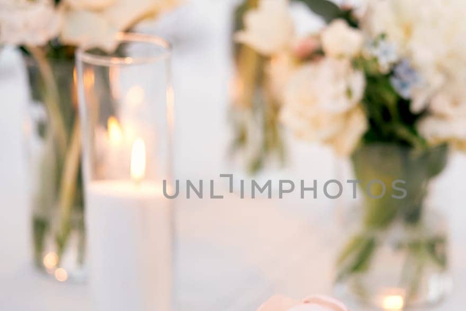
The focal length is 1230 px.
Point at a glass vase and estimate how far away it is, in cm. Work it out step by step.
Location: (56, 165)
Endpoints: (49, 51), (61, 280)
Apparent size = √((61 − 49)² + (280 − 51)²) = 229 px
Real size ≈ 22.9 cm
Distance = focal length × real size / apparent size = 1230 × 22.9 / 229 = 123.0 cm
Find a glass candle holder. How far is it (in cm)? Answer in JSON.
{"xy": [128, 192], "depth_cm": 107.1}
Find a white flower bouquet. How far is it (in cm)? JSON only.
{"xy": [400, 110], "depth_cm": 114.5}
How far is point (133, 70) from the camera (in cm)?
106.0
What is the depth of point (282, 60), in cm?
121.8
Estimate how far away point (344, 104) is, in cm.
111.5
